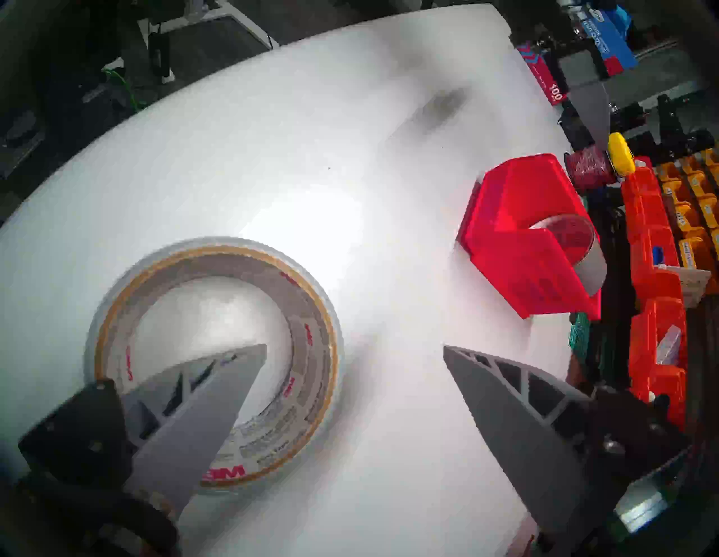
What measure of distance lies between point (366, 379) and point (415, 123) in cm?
22.9

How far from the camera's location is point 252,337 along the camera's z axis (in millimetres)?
141

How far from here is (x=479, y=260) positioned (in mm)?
243

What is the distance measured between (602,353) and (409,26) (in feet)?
1.942

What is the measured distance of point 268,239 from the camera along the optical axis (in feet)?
0.510

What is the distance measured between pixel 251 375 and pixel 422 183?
20.4 cm

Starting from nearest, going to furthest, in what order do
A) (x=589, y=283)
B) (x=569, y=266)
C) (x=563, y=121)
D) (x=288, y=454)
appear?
(x=288, y=454), (x=569, y=266), (x=589, y=283), (x=563, y=121)

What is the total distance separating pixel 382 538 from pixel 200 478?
15.6 centimetres

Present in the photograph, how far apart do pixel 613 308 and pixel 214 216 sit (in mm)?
690

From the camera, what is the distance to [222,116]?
0.502 feet

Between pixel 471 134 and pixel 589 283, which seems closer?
pixel 589 283

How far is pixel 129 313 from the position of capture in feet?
0.327

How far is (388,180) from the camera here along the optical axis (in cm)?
21.3

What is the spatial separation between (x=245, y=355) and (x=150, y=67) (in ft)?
4.739

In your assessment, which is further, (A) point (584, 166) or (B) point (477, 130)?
(A) point (584, 166)

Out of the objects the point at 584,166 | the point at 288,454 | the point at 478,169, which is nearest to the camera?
the point at 288,454

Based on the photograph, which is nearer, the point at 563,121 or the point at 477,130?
the point at 477,130

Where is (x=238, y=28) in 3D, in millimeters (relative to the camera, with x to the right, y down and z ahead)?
(-586, -1254, 1140)

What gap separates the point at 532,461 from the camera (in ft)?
0.199

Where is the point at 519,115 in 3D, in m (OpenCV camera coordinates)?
(0.271, -0.266, 0.403)

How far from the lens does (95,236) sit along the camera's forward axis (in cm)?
11.0

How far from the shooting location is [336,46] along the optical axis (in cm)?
21.5

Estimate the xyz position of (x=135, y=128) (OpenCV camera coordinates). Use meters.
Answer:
(-0.120, -0.081, 0.126)
